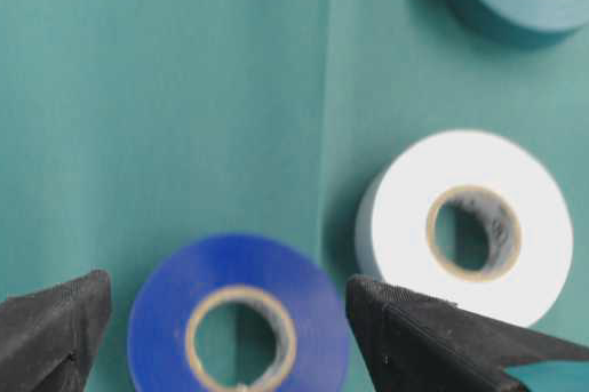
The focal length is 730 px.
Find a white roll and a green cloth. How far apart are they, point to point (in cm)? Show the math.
White roll: pixel (476, 172), depth ≈ 25.5 cm
Green cloth: pixel (97, 127), depth ≈ 25.4 cm
Gap across the image ≈ 13.4 cm
Depth gap = 25.5 - 25.4 = 0.1 cm
Straight-line distance = √(gap across the image² + depth gap²) = √(13.4² + 0.1²) = 13.4 cm
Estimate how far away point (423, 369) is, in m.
0.126
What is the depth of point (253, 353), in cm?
24.8
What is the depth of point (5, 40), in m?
0.254
